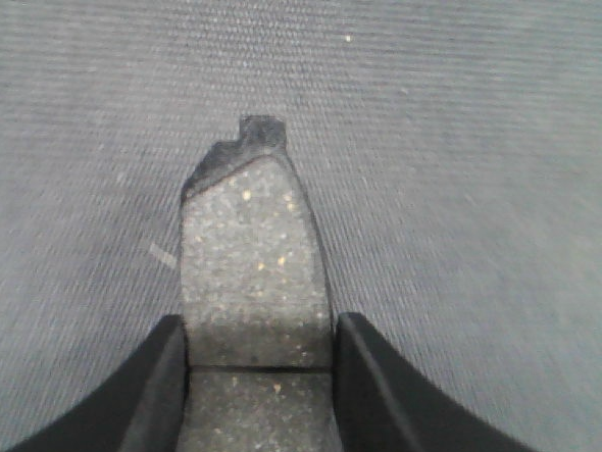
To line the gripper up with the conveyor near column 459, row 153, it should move sixty-five millimetres right and thirty-two millimetres up.
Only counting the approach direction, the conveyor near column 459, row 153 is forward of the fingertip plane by sixty-one millimetres.
